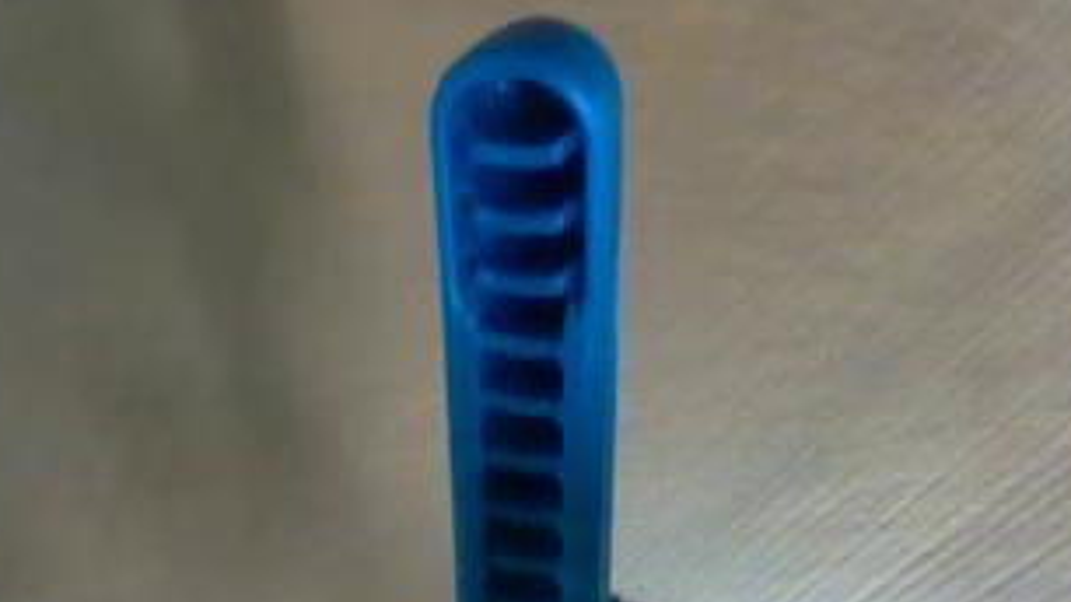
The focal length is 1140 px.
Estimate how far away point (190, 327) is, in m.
0.19
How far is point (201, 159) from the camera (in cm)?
17.2
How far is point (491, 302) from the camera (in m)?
0.08
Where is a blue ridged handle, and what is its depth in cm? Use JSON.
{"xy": [526, 110], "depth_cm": 7.1}
